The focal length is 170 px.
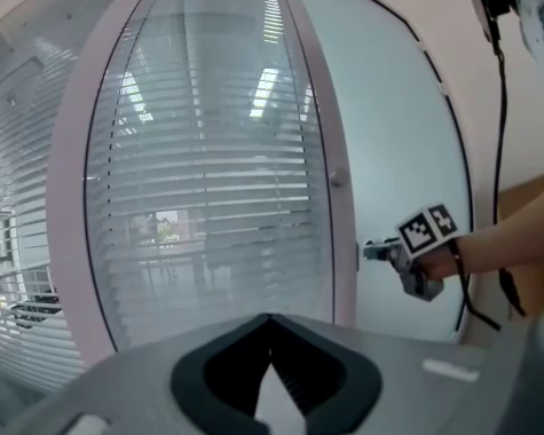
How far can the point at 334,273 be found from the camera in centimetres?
28.0

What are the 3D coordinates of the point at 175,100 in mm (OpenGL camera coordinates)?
(-148, 188, -222)

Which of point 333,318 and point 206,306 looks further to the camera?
point 333,318

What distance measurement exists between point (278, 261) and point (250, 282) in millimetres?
54

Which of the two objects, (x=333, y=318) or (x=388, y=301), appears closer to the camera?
(x=333, y=318)

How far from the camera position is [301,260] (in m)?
0.27

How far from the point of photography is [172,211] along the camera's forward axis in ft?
0.72

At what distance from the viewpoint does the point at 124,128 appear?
196 millimetres

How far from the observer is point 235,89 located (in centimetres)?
25.1

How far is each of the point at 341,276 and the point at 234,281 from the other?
0.18m

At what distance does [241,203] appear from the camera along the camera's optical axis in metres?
0.25

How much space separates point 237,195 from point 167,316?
0.21m

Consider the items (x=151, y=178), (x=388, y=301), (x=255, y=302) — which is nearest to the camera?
(x=151, y=178)

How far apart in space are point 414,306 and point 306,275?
415 mm

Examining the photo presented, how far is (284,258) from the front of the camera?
10.41 inches

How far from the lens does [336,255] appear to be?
0.28 m

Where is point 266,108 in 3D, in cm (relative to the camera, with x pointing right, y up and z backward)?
(-0.8, 18.5, -26.6)
